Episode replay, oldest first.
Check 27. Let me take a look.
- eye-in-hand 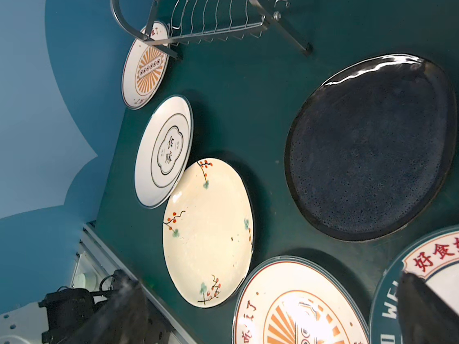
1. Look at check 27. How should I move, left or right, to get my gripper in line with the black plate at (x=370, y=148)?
Right.
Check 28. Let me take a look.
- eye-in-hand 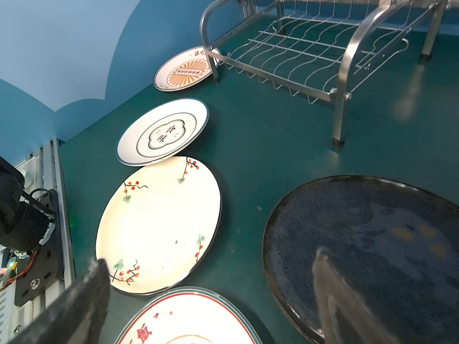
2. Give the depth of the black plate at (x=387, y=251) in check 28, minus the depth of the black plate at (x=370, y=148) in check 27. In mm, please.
-68 millimetres.
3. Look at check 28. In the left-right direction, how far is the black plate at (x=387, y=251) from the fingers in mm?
181 millimetres to the right.
